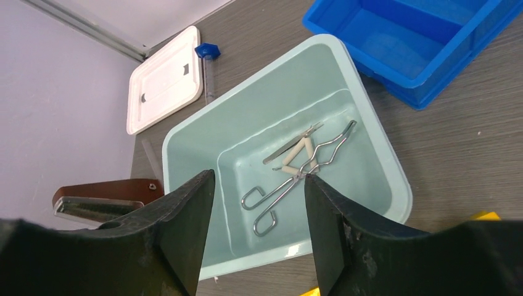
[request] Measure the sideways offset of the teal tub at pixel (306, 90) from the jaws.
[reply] It comes to 6.1 centimetres to the right.
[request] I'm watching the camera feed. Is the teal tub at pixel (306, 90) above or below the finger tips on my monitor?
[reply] In the photo, the teal tub at pixel (306, 90) is above the finger tips.
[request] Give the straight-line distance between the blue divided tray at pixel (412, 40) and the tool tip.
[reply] About 34.9 centimetres straight-line.
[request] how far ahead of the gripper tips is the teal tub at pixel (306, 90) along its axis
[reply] Something like 20.8 centimetres.
